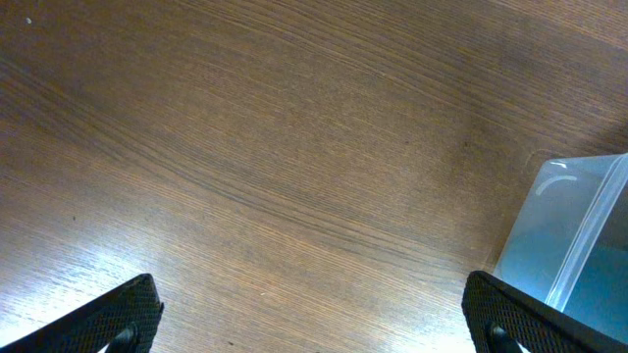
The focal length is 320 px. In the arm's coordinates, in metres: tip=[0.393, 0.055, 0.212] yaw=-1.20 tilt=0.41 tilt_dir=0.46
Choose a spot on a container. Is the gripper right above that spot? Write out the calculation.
Container: at (563, 259)
Going straight down, the gripper lands at: (322, 201)
Error right in the image ≈ 0.161 m
Error up in the image ≈ -0.024 m
Image right, in the arm's axes = (cos(yaw), sin(yaw)) = (cos(-1.20), sin(-1.20)) = (0.362, -0.932)
Image up, in the arm's axes = (-sin(yaw), cos(yaw)) = (0.932, 0.362)
Move = error right × image right + error up × image up = 0.161 × (0.362, -0.932) + (-0.024) × (0.932, 0.362) = (0.036, -0.159) m
Target = tip + move = (0.393, 0.055) + (0.036, -0.159) = (0.429, -0.104) m
Length of the move = √(0.036² + (-0.159)²) = 0.163 m
Lined up (within 0.02 m)? 0.163 ≥ 0.02, so no
